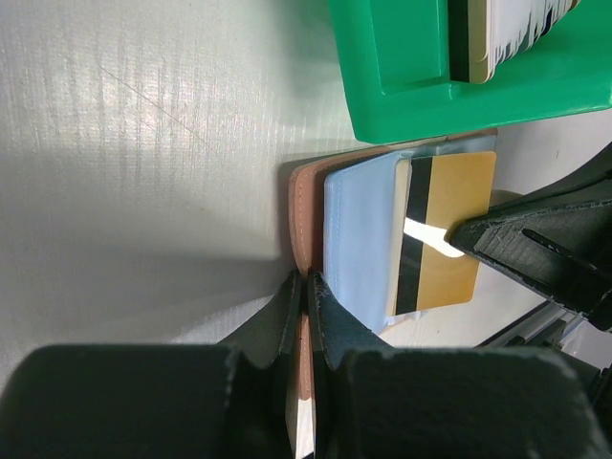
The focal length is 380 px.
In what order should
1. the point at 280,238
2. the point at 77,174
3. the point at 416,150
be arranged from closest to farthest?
the point at 77,174, the point at 280,238, the point at 416,150

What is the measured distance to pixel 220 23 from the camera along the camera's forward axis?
102 millimetres

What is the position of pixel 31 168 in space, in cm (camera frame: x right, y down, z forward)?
(-6.3, -1.5, 8.5)

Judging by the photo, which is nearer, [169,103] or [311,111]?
[169,103]

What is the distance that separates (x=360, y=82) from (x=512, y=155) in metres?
0.20

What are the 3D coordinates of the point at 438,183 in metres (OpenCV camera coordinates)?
(0.062, -0.024, 0.175)

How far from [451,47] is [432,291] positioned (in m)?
0.13

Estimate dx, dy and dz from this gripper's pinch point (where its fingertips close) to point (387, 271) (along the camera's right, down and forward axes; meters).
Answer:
(0.041, 0.000, 0.029)

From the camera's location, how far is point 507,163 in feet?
0.81

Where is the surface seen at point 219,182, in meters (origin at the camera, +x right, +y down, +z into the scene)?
(-0.027, -0.017, 0.117)

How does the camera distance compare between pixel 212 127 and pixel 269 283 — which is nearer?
pixel 212 127

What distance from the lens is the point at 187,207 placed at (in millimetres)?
113

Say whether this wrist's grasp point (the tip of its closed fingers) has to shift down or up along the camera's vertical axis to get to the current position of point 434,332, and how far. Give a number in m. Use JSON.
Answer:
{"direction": "down", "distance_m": 0.051}

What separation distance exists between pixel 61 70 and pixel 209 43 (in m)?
0.04

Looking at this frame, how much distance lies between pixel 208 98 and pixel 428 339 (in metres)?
0.22

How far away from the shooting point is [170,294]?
0.12 metres

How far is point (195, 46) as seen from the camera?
10.0 cm

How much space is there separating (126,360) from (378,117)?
8.8cm

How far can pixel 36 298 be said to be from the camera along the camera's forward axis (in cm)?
9.5

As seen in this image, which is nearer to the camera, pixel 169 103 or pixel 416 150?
pixel 169 103

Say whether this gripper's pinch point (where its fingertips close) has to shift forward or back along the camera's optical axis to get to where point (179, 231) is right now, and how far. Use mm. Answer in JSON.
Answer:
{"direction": "back", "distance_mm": 36}

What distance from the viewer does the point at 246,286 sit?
0.14 meters

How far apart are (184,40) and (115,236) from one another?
5.5 cm

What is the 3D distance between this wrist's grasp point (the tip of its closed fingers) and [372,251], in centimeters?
3.7

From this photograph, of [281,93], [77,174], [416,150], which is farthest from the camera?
[416,150]

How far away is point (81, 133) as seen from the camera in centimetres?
8.9

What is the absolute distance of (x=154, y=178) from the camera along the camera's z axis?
10.4cm
